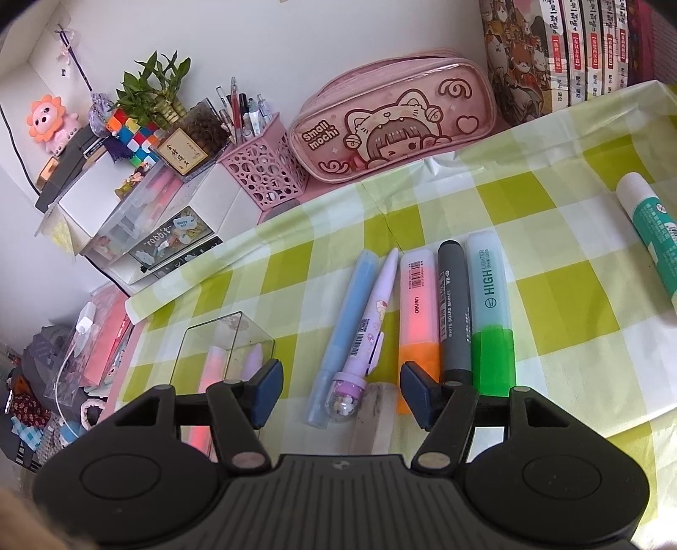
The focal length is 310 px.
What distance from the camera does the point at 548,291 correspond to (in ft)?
0.531

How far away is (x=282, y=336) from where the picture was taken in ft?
0.822

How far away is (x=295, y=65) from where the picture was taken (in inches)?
11.96

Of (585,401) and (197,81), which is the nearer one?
(585,401)

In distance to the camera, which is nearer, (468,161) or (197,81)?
(468,161)

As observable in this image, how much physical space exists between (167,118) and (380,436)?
0.407 meters

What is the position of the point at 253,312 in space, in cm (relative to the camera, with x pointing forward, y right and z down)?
(28.7, -8.1, 1.8)

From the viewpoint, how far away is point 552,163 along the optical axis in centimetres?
21.0

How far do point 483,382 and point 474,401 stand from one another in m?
0.074

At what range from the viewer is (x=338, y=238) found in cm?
29.1

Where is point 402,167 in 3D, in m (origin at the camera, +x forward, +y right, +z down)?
(0.276, 0.058, -0.118)

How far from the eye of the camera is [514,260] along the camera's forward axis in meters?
0.187

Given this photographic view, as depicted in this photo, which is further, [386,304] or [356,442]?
[386,304]

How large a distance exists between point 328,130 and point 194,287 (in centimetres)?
25.2

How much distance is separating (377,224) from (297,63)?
232 millimetres

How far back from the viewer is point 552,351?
0.142m

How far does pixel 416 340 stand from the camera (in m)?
0.175
